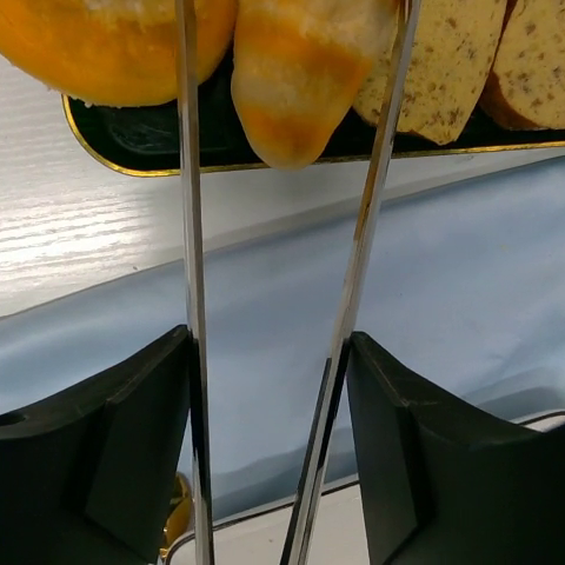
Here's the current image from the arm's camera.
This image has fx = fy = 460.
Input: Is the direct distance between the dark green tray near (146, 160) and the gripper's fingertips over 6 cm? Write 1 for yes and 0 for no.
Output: 1
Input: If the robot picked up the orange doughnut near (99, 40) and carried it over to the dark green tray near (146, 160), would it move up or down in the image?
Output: Down.
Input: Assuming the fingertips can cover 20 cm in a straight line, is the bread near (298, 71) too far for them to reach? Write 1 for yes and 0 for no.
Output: 0
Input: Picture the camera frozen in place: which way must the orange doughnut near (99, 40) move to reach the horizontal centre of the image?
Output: Right.
